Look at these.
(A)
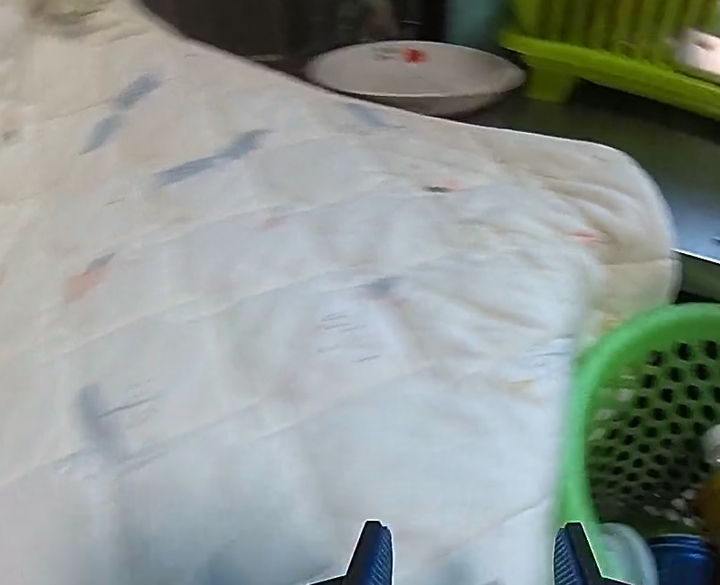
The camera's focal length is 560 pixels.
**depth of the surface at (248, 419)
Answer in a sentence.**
Seen from the camera, the surface at (248, 419) lies at a depth of 8.4 inches.

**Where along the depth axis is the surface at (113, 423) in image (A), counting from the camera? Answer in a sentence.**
The surface at (113, 423) in image (A) sits 8.5 inches from the camera.

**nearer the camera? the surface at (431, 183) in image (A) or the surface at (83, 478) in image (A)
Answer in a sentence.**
Of the two, the surface at (431, 183) in image (A) and the surface at (83, 478) in image (A), the one nearest the camera is the surface at (83, 478) in image (A).

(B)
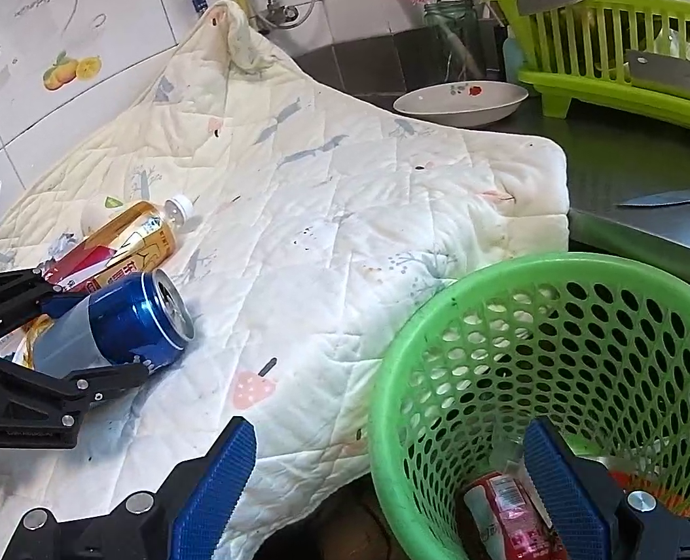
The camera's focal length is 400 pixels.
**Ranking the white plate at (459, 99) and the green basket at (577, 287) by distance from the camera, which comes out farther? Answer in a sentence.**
Of the white plate at (459, 99) and the green basket at (577, 287), the more distant from the viewpoint is the white plate.

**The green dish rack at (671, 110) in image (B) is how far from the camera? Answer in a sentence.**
The estimated depth of the green dish rack at (671, 110) in image (B) from the camera is 11.9 inches.

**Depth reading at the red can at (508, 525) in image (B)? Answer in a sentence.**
The red can at (508, 525) in image (B) sits 11.3 inches from the camera.

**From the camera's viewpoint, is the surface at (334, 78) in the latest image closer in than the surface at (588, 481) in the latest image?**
Nope

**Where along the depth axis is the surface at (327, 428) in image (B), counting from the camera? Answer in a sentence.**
The surface at (327, 428) in image (B) lies at roughly 9.4 inches from the camera.

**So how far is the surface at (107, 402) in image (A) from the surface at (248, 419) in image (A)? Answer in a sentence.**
Measured in 3D, the distance from the surface at (107, 402) in image (A) to the surface at (248, 419) in image (A) is 2.7 inches.

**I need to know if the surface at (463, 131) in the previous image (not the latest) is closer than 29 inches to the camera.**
Yep

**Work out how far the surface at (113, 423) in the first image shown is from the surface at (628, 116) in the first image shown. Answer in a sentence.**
The distance of the surface at (113, 423) in the first image shown from the surface at (628, 116) in the first image shown is about 19.4 inches.

